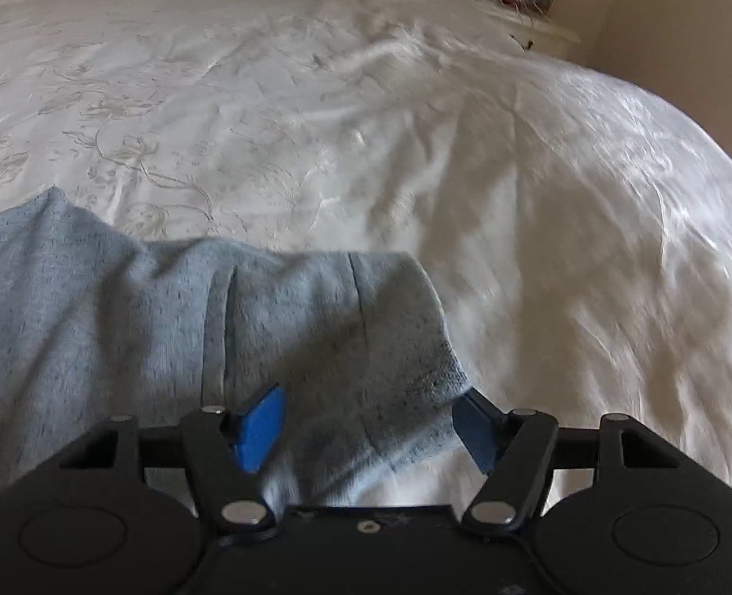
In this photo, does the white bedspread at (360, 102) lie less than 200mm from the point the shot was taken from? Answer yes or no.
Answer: No.
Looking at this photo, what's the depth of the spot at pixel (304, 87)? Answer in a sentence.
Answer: The depth is 434mm.
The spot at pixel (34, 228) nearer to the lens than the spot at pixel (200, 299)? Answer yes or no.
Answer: No.
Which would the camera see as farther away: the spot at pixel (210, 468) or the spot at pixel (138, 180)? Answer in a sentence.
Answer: That's the spot at pixel (138, 180).
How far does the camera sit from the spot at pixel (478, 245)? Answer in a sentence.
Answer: I'd estimate 289mm.
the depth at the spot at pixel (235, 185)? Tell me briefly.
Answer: 322mm from the camera.
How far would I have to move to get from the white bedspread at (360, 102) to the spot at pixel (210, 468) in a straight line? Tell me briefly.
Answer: Around 423mm.
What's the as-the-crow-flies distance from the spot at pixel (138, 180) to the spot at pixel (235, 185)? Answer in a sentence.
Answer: The distance is about 90mm.
